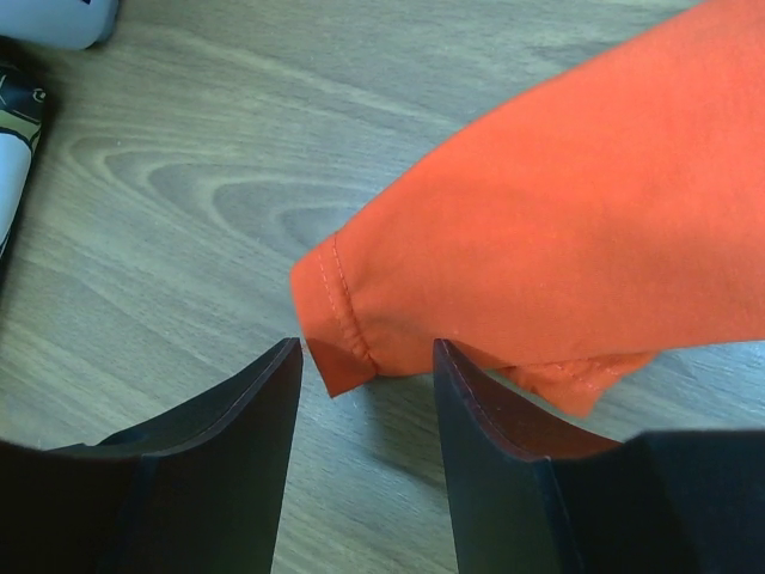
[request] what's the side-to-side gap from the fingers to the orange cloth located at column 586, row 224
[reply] Right by 6.0cm
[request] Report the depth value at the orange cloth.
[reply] 12.5cm
